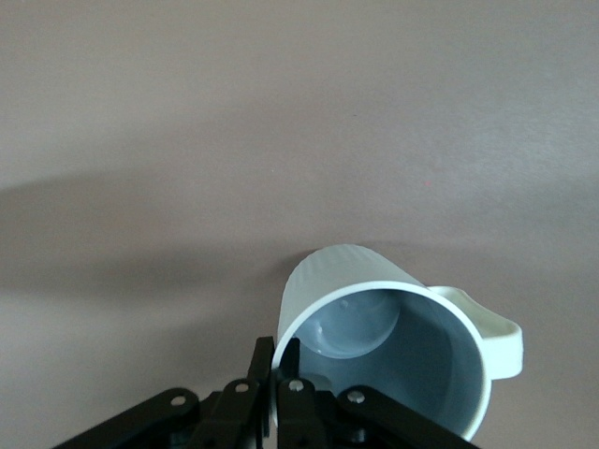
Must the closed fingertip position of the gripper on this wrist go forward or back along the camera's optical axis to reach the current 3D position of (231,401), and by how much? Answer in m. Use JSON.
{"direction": "back", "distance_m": 0.054}

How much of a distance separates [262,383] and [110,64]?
0.262m

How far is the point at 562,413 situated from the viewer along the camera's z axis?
0.782 ft

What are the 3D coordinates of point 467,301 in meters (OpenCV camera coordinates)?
(0.086, 0.039, 0.188)

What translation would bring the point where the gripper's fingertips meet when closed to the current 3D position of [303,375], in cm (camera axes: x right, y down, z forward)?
(1.2, 1.9, 2.6)

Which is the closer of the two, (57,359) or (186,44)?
(186,44)

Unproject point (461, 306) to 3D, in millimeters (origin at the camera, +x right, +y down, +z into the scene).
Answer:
(82, 41, 186)

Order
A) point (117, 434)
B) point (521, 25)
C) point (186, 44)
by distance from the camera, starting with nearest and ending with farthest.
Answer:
point (117, 434)
point (521, 25)
point (186, 44)

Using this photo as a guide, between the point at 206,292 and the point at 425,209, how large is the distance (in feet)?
0.547

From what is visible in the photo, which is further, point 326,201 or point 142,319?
point 142,319

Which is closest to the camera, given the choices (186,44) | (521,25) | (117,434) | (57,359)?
(117,434)

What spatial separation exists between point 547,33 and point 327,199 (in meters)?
0.177

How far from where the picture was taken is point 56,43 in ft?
0.899

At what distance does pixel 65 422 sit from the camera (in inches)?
11.29

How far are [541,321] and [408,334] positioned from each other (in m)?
0.106

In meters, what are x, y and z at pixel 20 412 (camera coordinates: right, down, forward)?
(-0.228, 0.151, 0.291)

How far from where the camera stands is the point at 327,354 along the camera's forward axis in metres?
0.219

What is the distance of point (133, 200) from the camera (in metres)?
0.271

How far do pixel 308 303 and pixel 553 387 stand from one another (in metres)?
0.213

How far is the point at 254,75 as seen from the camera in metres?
0.255

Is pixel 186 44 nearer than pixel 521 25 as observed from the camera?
No

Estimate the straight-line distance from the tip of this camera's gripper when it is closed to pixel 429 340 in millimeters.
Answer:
76

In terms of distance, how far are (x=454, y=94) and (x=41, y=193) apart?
315mm

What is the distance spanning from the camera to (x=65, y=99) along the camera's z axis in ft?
0.903

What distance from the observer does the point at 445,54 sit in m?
0.239

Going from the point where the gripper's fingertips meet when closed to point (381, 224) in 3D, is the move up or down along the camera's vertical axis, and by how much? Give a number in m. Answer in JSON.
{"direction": "up", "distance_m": 0.061}

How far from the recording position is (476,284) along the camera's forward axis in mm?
242
